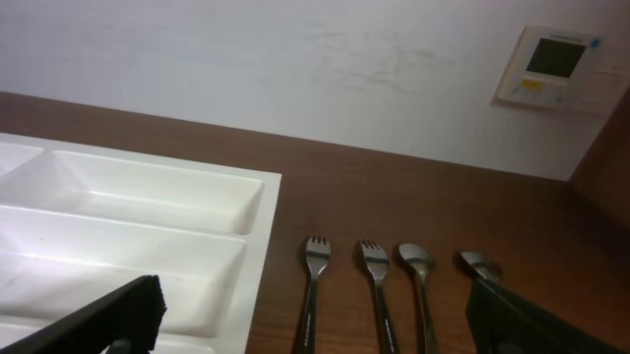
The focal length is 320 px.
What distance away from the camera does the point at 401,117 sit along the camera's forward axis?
0.618 meters

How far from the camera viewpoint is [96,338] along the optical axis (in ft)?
0.222

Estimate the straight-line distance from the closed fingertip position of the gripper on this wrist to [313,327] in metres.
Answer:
0.206

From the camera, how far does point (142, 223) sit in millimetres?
294

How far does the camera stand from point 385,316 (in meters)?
0.297

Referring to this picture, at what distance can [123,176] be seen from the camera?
37.0 centimetres

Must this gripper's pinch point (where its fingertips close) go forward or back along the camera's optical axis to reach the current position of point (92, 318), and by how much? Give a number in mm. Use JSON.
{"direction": "back", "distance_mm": 28}

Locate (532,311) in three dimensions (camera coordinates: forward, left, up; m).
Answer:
(0.071, -0.049, -0.030)

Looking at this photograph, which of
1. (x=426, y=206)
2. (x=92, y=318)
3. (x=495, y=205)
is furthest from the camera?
(x=495, y=205)

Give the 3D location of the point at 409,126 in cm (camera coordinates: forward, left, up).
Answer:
(62.7, -19.0, 9.7)

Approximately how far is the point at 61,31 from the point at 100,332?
0.671 meters

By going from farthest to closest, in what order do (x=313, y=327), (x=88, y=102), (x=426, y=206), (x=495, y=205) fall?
(x=88, y=102), (x=495, y=205), (x=426, y=206), (x=313, y=327)

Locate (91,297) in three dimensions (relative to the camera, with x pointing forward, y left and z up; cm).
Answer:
(26.9, 18.8, -10.4)

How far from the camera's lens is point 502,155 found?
653mm

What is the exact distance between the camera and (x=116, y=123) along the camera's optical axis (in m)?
0.569

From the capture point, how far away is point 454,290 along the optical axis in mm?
345

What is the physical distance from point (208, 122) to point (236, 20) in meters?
0.198

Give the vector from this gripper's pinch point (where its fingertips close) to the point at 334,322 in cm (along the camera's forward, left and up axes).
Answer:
(19.3, -2.0, -9.8)

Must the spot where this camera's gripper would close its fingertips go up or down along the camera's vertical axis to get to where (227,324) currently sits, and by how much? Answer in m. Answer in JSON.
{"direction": "down", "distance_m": 0.065}

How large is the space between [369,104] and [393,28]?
0.449 ft

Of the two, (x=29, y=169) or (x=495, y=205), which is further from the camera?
(x=495, y=205)

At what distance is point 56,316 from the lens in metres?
0.250

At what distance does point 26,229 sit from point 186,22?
40.2cm

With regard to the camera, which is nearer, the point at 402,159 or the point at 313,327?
the point at 313,327

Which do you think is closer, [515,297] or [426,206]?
[515,297]

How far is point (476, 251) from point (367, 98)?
0.326 meters

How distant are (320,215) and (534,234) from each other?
0.325 meters
